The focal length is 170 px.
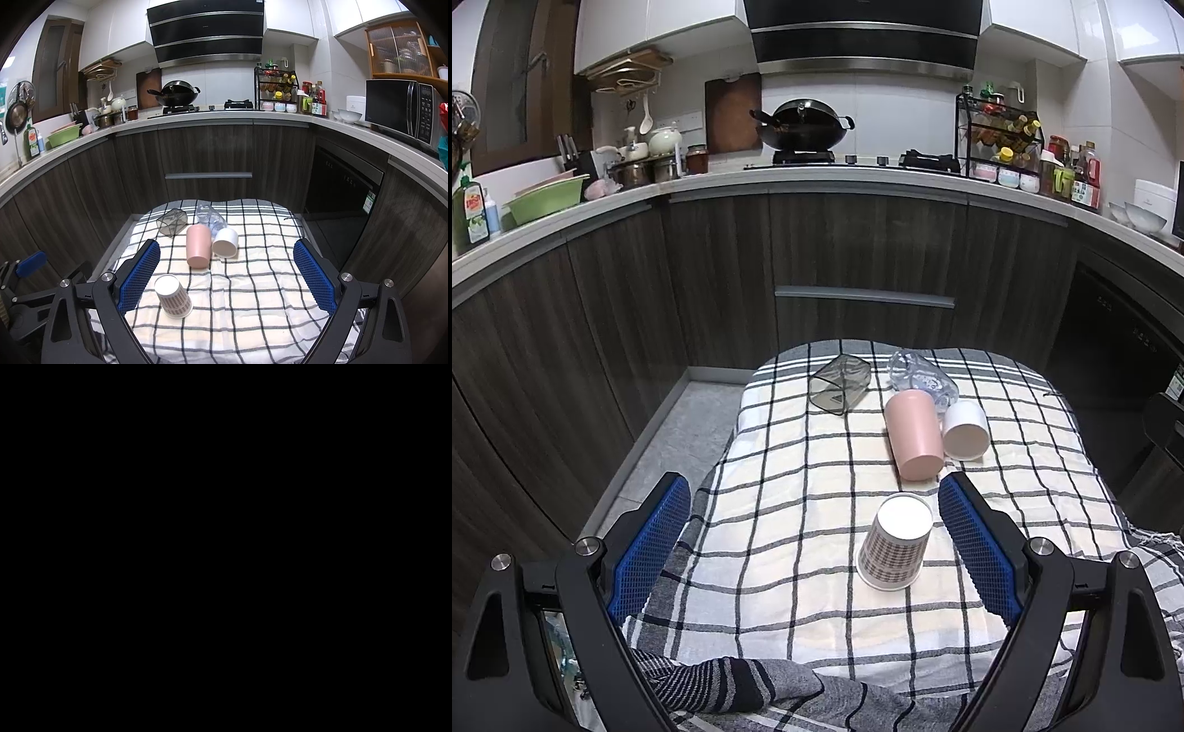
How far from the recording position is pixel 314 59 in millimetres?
935

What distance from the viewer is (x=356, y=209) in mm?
575

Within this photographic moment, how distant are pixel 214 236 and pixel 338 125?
70.9 centimetres

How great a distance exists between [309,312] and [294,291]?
0.222 feet

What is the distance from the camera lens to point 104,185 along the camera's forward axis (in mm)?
938

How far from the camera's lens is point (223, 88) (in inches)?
52.10

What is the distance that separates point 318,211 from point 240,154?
0.605 m

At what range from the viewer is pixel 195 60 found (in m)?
1.141

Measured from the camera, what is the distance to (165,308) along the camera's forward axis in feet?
0.904

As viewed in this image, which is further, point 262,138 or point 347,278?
point 262,138

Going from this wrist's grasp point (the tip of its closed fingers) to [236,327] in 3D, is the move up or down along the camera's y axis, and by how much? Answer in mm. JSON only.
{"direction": "down", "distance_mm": 238}

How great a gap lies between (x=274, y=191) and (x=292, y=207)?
0.655 feet

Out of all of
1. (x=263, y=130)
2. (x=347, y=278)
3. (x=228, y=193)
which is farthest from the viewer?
(x=228, y=193)

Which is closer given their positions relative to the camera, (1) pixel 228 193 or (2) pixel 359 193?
(2) pixel 359 193

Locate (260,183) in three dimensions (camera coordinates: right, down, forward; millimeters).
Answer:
(222, -61, 1132)

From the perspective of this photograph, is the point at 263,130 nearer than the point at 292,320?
No

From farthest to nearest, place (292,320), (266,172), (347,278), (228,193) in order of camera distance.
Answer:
(228,193), (266,172), (292,320), (347,278)

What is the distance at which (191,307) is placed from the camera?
0.311 metres

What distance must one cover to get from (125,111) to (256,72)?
1.193m

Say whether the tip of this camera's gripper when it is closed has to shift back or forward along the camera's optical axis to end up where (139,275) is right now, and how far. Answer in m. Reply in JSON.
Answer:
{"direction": "back", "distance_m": 0.047}

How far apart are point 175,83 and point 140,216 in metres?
1.075

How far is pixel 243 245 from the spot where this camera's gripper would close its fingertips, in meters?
0.384

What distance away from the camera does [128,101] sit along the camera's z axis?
133.3cm

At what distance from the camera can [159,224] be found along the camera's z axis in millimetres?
576

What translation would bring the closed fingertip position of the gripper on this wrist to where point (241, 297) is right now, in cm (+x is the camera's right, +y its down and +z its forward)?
(3.3, 20.2, 20.9)

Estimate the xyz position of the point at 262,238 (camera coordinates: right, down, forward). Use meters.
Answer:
(0.112, 0.145, 0.510)

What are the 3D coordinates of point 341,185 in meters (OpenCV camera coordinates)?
(0.547, -0.028, 0.692)
